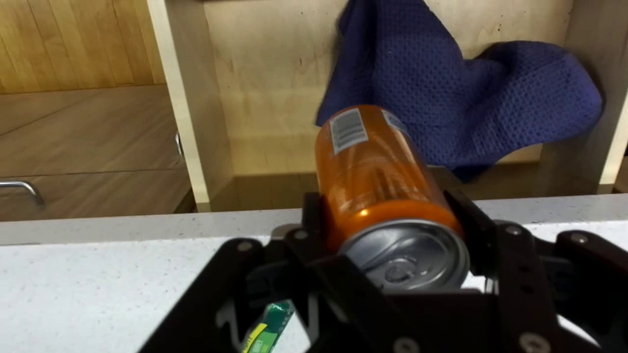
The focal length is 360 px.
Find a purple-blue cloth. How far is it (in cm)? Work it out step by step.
Location: (426, 83)
Edges: (337, 55), (575, 135)
Apparent size = √((575 - 337)² + (135 - 55)²) = 251 px
Actual size ≈ 21.8 cm
Depth = focal length · actual size / apparent size = 360 · 21.8 / 251 = 31.3 cm
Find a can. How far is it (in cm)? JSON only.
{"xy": [376, 151], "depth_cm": 16.3}
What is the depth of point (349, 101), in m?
0.361
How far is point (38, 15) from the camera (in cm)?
101.7
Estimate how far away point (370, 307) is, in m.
0.083
